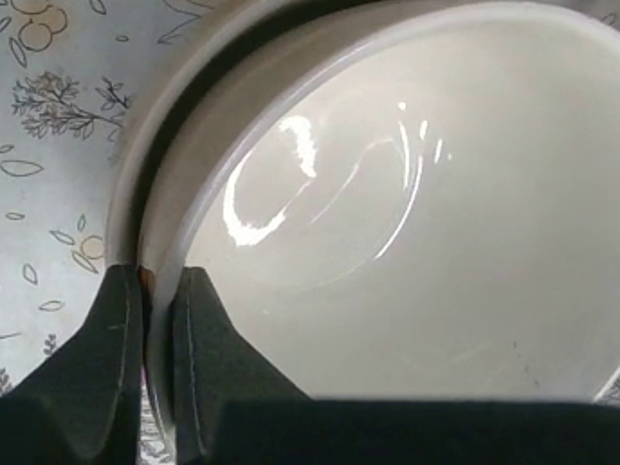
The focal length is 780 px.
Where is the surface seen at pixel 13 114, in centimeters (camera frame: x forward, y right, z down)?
(19.2, -7.7, -3.1)

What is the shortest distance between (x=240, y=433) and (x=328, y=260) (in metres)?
0.167

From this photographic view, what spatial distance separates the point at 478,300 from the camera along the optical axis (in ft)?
0.649

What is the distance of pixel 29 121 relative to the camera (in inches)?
7.65

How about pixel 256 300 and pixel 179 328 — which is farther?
pixel 256 300

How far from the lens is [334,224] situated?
20.1cm

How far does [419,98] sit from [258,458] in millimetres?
156

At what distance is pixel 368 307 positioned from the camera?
0.667 feet

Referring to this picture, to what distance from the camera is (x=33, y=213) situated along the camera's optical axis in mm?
204

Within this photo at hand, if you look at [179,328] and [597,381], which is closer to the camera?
[179,328]

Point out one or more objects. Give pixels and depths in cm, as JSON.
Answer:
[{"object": "glossy cream-beige round bowl", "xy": [438, 204], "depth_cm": 19.8}]

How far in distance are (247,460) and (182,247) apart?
8.8 cm

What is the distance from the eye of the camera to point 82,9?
189 millimetres

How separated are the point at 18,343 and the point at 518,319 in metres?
0.135

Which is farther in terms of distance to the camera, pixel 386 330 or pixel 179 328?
pixel 386 330

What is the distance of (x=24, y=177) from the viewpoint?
20.0cm

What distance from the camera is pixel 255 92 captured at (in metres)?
0.130

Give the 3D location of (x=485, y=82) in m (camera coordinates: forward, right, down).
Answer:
(0.172, 0.037, -0.032)
